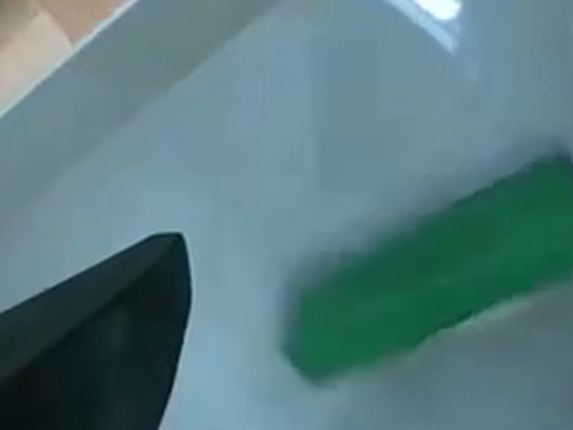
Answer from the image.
How far back from the lens is the single green block located at x=441, y=266?
(a) 0.119 m (b) 0.169 m
=> b
How far back from the lens is the translucent grey bin located at x=465, y=25?
(a) 0.175 m (b) 0.117 m
=> a
How far back from the lens is pixel x=170, y=361?
(a) 0.104 m (b) 0.163 m (c) 0.255 m (d) 0.400 m
=> a
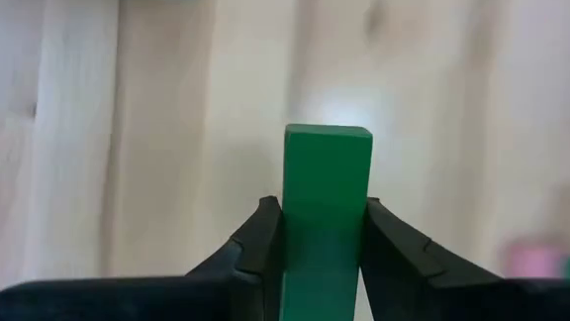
How far back from the lens is pixel x=156, y=135?
(a) 0.173 m (b) 0.316 m (c) 0.094 m
=> a
How far back from the lens is pixel x=127, y=32?
(a) 0.114 m (b) 0.169 m
=> b
How far back from the lens is the green block located at x=328, y=173?
(a) 0.189 m (b) 0.274 m (c) 0.130 m (d) 0.089 m
=> d
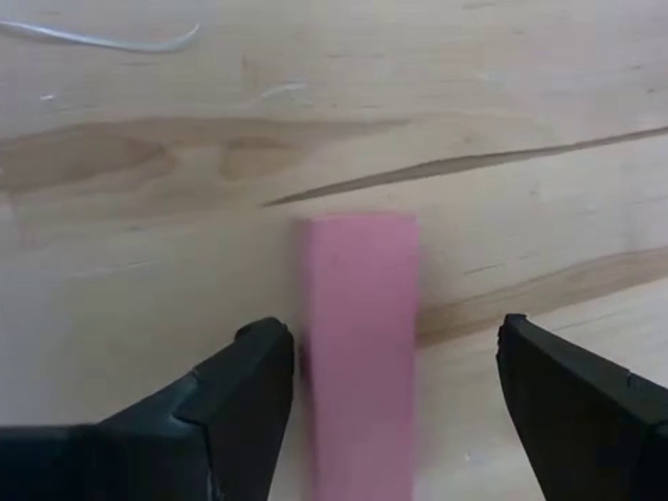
How far back from the lens is the pink block located at x=358, y=350?
(a) 0.096 m (b) 0.015 m (c) 0.027 m (d) 0.051 m
=> a
How far back from the lens is pixel x=440, y=394?
(a) 0.106 m (b) 0.219 m
=> a
How far back from the lens is pixel x=7, y=397?
(a) 0.162 m (b) 0.303 m (c) 0.087 m
=> c
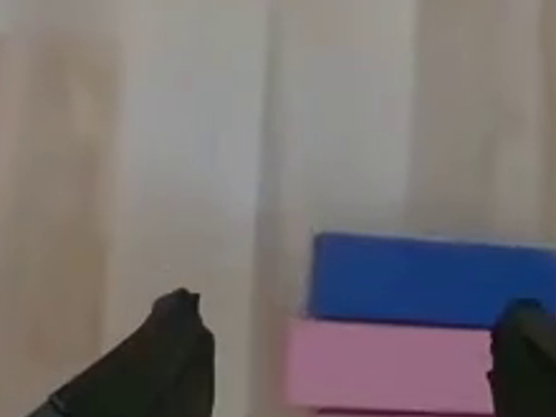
How far back from the lens is the blue block located at x=438, y=276?
(a) 0.121 m (b) 0.245 m
=> b
How far back from the lens is pixel x=51, y=188?
(a) 0.241 m (b) 0.741 m (c) 0.137 m (d) 0.422 m
=> a
How far back from the lens is pixel x=294, y=49?
(a) 0.429 m (b) 0.252 m
=> b
